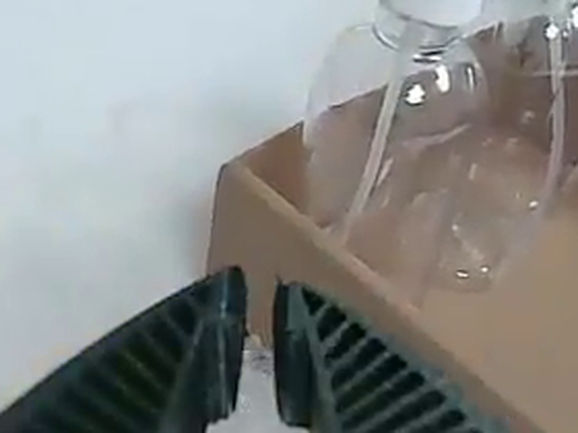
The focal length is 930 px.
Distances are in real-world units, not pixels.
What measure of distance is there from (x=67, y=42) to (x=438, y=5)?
0.666 ft

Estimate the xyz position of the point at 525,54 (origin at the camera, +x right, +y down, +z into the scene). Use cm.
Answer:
(6.8, -4.6, 26.3)

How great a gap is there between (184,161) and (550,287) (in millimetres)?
131

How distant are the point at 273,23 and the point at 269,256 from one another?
0.173 m

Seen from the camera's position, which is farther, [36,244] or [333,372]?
[36,244]

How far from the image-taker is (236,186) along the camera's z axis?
245mm

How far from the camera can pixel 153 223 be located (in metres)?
0.298

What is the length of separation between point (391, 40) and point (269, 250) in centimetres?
6.7

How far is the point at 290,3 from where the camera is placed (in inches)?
16.11

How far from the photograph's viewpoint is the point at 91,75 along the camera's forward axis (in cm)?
34.9

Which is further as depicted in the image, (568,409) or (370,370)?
(568,409)

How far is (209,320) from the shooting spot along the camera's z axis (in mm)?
126

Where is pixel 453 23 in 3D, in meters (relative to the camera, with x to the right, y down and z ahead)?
(0.036, -0.043, 0.203)

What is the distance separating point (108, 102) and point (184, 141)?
0.034 m

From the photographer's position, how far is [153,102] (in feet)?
1.125

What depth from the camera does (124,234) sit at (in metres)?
0.293

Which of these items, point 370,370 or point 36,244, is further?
point 36,244

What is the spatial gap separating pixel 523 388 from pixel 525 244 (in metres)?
0.059

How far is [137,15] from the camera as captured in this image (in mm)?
382

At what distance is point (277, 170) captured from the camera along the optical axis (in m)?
0.262

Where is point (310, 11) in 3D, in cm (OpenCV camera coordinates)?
(1.0, -9.1, 40.6)
